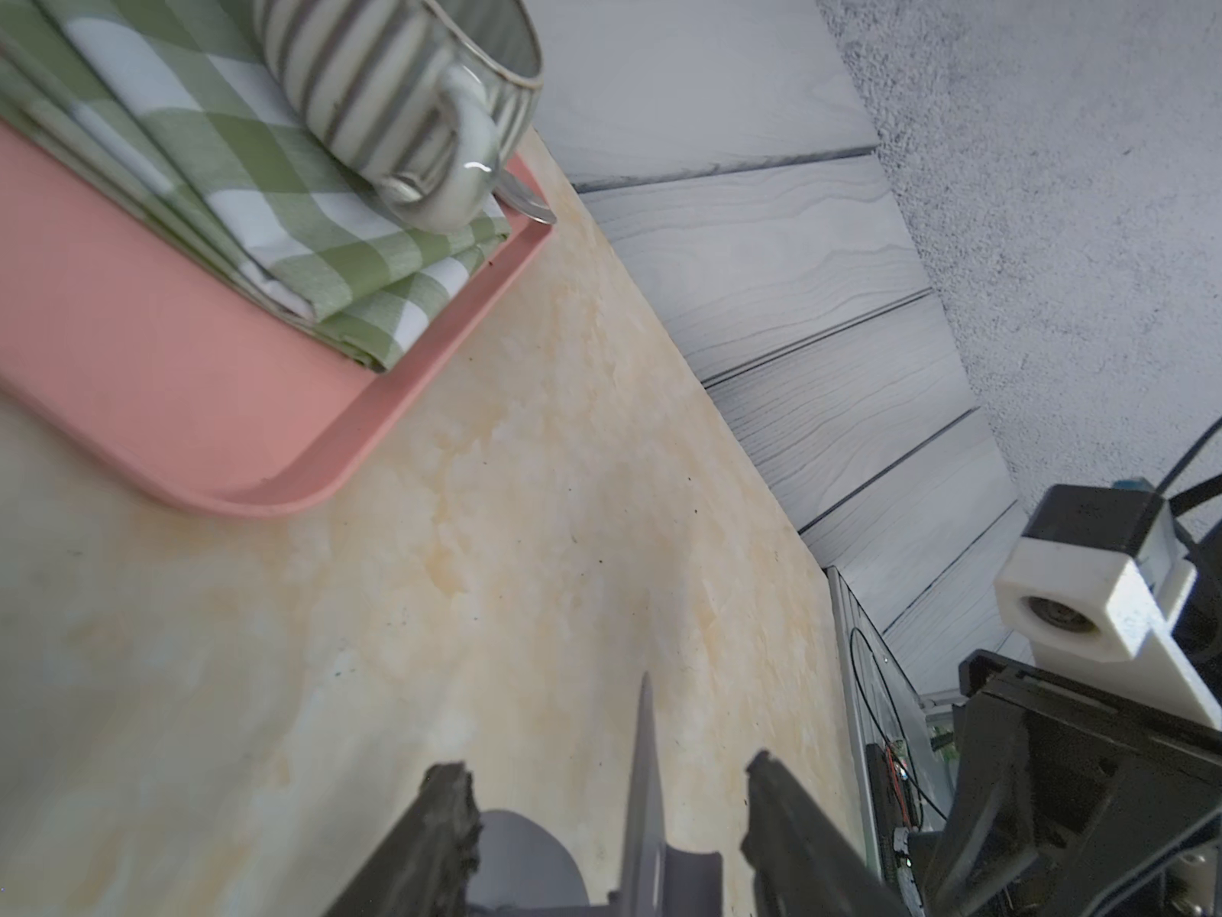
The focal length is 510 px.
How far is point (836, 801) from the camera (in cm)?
40.7
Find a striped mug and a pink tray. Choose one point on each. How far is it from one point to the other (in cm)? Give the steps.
Striped mug: pixel (409, 81), depth ~ 16.7 cm
Pink tray: pixel (195, 393), depth ~ 13.9 cm
Difference in the image plane ~ 11.1 cm
Depth difference = 16.7 - 13.9 = 2.8 cm
Total distance = sqrt(difference in the image plane**2 + depth difference**2) = sqrt(11.1**2 + 2.8**2) = 11.4 cm
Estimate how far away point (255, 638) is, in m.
0.135
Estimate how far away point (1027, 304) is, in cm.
45.2
